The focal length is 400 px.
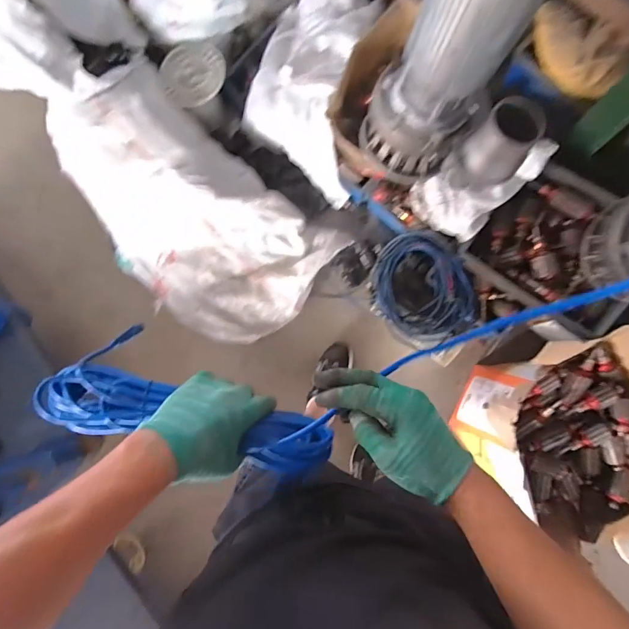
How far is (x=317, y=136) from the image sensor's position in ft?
4.218

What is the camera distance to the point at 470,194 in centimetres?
104.5

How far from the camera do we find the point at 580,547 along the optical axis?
1227 millimetres

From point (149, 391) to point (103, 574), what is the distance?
2.860ft

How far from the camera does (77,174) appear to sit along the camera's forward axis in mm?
1294

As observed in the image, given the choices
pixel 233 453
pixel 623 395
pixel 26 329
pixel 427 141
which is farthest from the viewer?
pixel 26 329

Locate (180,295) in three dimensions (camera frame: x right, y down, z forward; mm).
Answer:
(-455, -62, 1343)

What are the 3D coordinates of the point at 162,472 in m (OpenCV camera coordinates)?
(-0.144, 0.150, 0.363)

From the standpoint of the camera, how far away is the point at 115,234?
1321 mm

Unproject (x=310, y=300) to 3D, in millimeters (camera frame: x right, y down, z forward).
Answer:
(-18, -44, 1388)

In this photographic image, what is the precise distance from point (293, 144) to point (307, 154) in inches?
2.30

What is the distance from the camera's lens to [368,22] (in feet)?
3.977

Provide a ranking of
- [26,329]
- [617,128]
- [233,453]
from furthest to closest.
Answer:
1. [26,329]
2. [617,128]
3. [233,453]

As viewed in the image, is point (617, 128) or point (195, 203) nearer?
point (617, 128)

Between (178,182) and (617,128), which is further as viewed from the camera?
(178,182)

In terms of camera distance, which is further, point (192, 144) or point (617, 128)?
point (192, 144)

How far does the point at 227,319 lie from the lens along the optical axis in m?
1.345

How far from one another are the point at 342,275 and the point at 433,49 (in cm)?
89.2

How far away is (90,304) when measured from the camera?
1.754 meters

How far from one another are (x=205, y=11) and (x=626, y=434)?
5.630 ft

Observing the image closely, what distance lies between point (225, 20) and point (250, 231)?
0.658 metres

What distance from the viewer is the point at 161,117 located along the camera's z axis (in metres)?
1.217

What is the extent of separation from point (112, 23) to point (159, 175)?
0.479 metres
